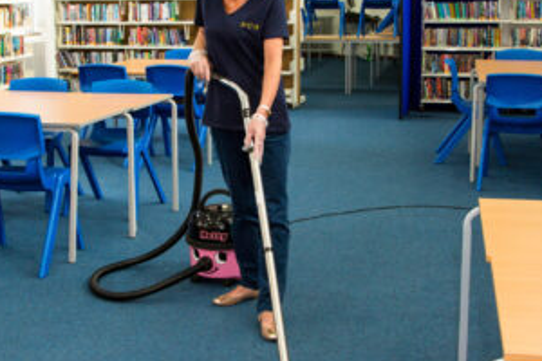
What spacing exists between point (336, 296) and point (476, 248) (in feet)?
3.42

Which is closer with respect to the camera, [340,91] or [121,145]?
[121,145]

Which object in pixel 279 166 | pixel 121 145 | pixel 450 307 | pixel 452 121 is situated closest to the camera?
pixel 279 166

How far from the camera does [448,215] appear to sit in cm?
511

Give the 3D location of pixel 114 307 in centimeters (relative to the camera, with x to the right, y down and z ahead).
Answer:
(-68, 55, 365)

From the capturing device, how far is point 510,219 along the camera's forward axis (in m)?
2.27

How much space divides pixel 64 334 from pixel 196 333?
528 millimetres

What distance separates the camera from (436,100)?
9.41 meters

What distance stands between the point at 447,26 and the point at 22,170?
21.1ft

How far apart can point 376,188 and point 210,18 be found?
2.95 metres

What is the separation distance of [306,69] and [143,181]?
25.1 feet

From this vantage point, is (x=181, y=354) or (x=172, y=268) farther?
(x=172, y=268)

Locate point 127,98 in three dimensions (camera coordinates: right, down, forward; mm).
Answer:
(-861, -493, 4963)

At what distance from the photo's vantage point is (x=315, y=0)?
12765 mm

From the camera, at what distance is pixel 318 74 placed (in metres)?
12.7

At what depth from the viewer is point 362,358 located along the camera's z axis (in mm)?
3171

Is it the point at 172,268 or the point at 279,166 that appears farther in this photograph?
the point at 172,268

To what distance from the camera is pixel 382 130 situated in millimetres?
8135

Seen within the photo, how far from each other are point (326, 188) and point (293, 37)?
12.9ft

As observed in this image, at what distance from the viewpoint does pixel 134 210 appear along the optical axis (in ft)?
15.1

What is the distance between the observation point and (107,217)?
5051 millimetres

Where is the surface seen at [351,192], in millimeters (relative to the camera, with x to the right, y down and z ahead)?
(541, 76, 5678)

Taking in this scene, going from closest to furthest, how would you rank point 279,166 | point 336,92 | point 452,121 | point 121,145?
point 279,166 < point 121,145 < point 452,121 < point 336,92
